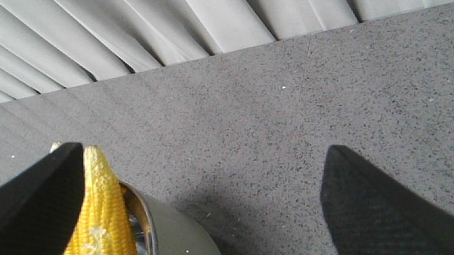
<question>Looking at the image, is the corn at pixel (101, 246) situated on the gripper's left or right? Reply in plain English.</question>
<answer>My answer: left.</answer>
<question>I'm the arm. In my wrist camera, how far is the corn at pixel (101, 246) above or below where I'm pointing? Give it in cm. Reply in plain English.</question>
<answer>Shift 18.3cm down to line up.</answer>
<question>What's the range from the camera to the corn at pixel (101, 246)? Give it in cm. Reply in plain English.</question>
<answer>It's 33.0cm away.</answer>
